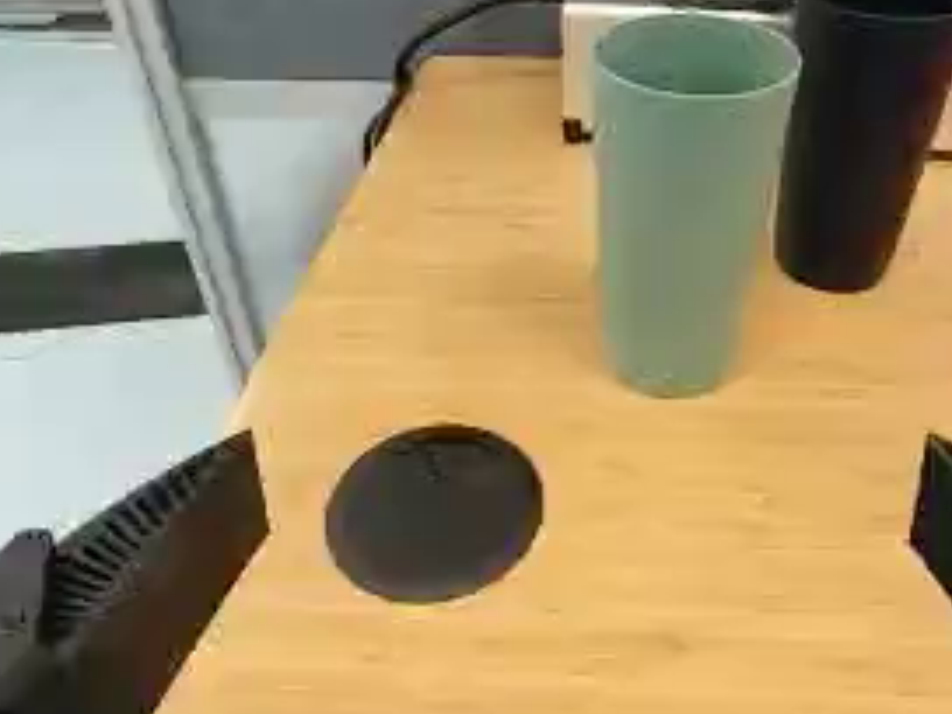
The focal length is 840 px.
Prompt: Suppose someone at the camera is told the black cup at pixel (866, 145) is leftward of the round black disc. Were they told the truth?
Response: no

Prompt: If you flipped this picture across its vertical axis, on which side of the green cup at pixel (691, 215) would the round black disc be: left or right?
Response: right

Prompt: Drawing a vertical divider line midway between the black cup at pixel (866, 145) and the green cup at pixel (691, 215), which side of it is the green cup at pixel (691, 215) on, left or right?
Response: left

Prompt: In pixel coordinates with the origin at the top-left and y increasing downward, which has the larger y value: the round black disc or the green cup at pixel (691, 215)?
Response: the round black disc

